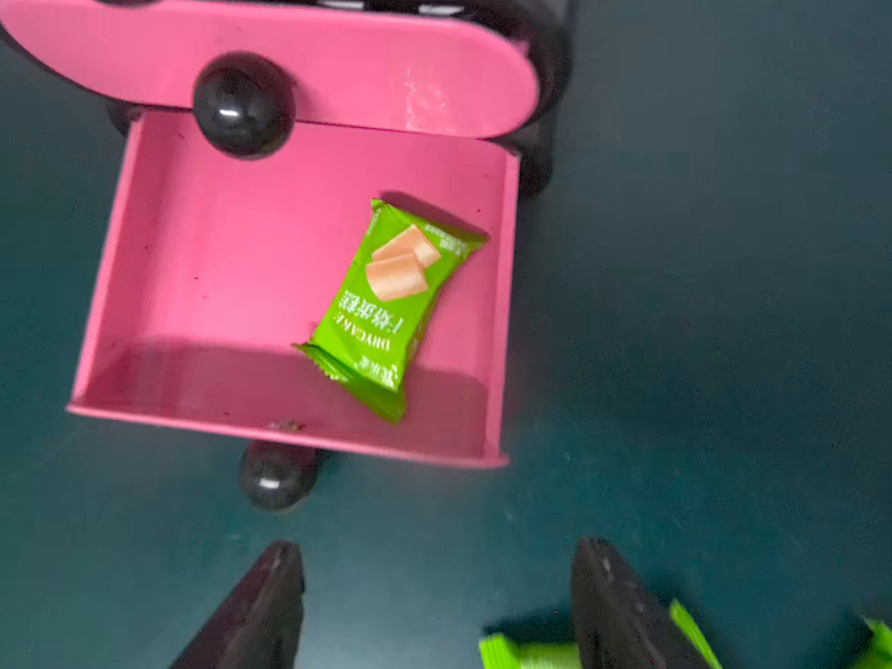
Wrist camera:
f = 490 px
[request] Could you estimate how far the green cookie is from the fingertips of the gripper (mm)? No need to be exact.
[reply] I'd put it at 127 millimeters.
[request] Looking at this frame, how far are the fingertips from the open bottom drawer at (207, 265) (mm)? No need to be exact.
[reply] Something like 193 millimeters.
